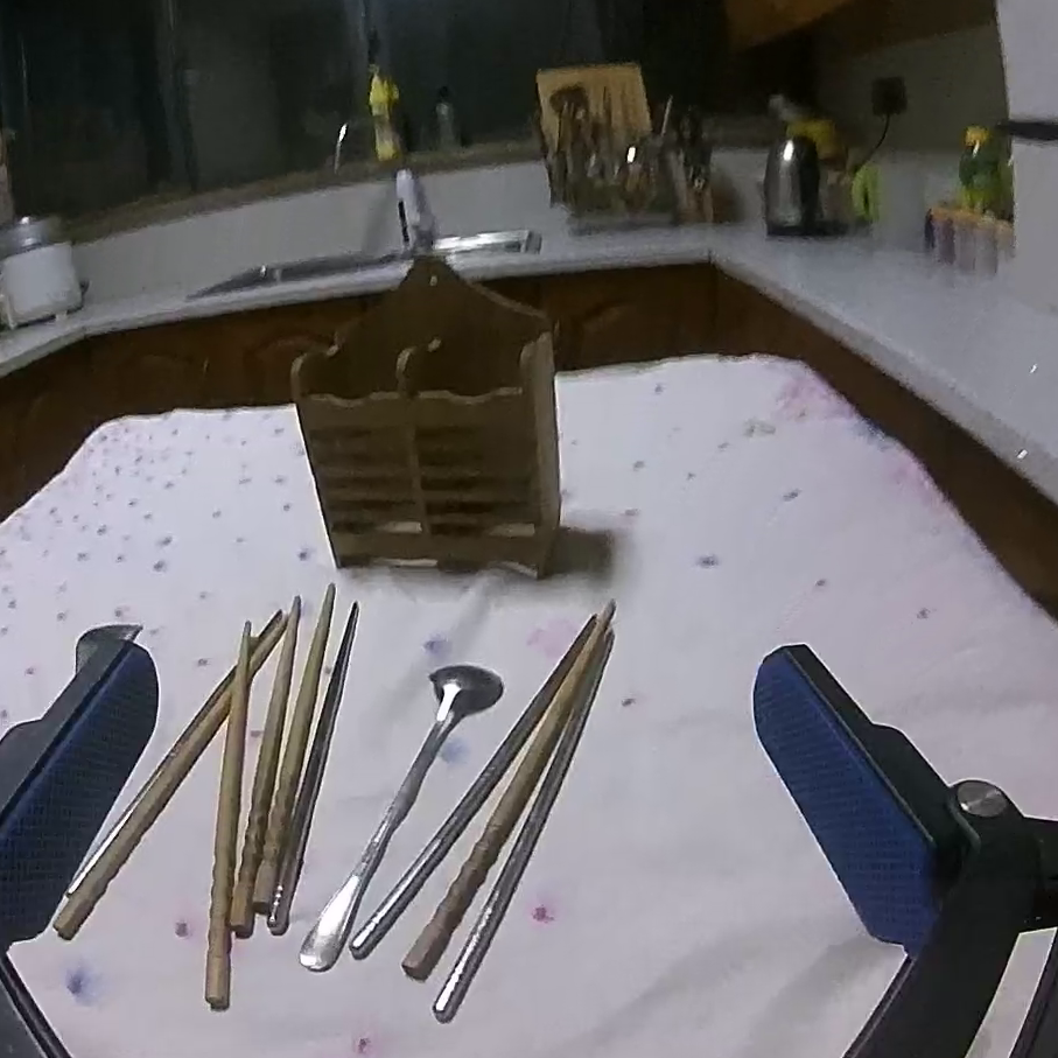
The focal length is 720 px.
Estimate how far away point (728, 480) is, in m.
0.49
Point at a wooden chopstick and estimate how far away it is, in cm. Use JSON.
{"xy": [433, 941], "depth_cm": 20.4}
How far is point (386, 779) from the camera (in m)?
0.28
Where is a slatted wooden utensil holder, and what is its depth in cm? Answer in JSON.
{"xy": [426, 414], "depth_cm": 39.9}
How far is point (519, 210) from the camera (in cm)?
187.7
